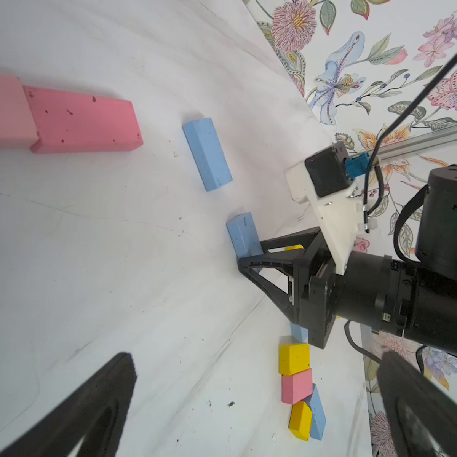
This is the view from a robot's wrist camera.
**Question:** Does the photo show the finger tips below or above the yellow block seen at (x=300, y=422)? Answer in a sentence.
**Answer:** In the photo, the finger tips are above the yellow block seen at (x=300, y=422).

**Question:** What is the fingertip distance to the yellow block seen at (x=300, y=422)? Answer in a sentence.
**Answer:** The distance separating the yellow block seen at (x=300, y=422) from the fingertips is 27.7 cm.

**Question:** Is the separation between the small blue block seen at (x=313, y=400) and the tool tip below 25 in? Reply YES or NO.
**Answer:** YES.

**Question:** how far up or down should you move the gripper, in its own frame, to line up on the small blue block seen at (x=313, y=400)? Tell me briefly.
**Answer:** It's 26.4 cm down.

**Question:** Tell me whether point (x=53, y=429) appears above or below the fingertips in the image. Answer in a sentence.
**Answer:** In the image, point (x=53, y=429) is below the fingertips.

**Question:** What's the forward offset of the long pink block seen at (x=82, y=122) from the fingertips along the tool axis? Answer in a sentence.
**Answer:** The long pink block seen at (x=82, y=122) lies ahead of the gripper tips, along the gripper axis, by 9.3 cm.

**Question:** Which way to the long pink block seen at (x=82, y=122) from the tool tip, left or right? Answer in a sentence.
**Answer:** For alignment with the long pink block seen at (x=82, y=122), the direction of travel is left.

